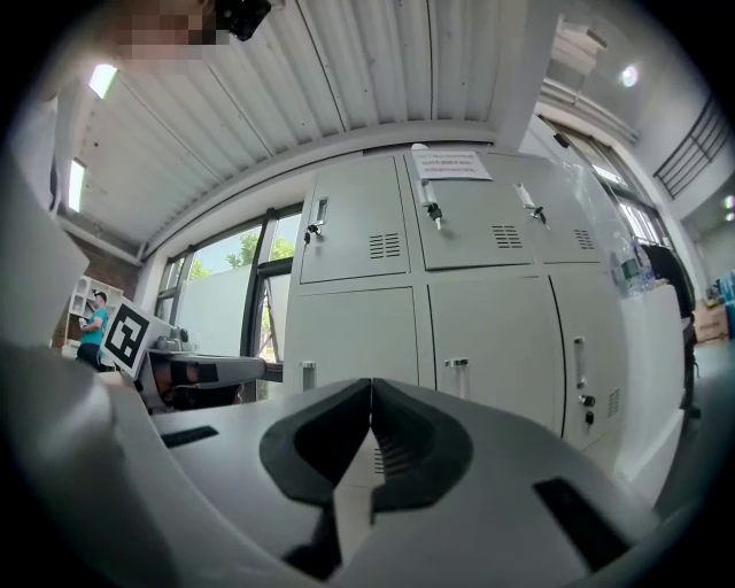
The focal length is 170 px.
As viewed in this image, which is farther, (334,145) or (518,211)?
(334,145)

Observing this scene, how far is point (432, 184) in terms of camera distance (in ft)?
1.33

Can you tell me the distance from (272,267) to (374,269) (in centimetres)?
126.7

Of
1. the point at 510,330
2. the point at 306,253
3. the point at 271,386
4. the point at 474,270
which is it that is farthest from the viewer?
the point at 271,386

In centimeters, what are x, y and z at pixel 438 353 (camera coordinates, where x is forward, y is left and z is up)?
(29.7, -12.6, -10.9)

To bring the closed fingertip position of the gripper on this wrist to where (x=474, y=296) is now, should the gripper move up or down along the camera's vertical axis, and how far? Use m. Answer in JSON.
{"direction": "up", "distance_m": 0.047}

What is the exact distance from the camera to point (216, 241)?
1.78 metres

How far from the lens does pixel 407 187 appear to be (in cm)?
42.5

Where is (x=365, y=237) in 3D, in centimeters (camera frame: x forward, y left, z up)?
(40.4, 0.8, 13.6)

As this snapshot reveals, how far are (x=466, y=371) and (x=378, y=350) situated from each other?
0.17m

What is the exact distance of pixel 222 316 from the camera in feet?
4.64

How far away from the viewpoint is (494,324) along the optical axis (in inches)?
11.35

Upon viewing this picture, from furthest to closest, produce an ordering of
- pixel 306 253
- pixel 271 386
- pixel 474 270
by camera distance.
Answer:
pixel 271 386
pixel 306 253
pixel 474 270

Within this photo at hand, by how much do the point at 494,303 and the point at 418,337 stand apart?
0.17 meters

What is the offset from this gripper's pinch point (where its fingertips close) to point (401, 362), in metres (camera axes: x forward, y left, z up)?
(0.200, -0.067, -0.074)

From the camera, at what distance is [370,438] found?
275 millimetres

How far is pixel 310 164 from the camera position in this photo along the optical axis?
4.108 feet

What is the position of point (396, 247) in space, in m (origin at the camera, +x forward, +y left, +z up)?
(0.379, -0.062, 0.104)

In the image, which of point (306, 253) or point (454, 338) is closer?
point (454, 338)

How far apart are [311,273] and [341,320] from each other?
0.464ft

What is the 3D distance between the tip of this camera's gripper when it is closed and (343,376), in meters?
0.24

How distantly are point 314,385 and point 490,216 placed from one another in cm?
55.8

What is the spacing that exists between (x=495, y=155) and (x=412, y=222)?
0.43 meters

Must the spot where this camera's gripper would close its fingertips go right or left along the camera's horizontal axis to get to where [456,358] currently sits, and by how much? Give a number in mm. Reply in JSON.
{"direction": "right", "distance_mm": 166}

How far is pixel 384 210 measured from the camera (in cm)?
41.6

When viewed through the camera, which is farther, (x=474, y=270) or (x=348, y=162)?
(x=348, y=162)

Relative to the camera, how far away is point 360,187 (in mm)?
458
